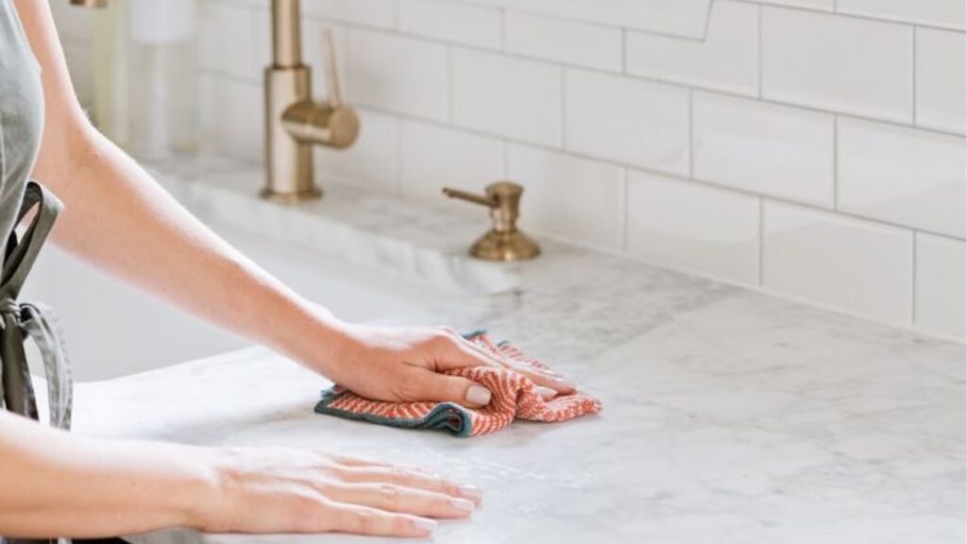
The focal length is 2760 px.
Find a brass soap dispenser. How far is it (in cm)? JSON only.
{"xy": [501, 223], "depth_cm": 240.7}
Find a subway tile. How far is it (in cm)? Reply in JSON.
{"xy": [838, 63], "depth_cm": 218.7}
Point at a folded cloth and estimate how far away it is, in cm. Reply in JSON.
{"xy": [458, 416], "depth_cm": 195.0}
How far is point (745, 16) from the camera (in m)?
2.25
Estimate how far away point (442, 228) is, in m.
2.52
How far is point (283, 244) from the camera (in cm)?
262.3
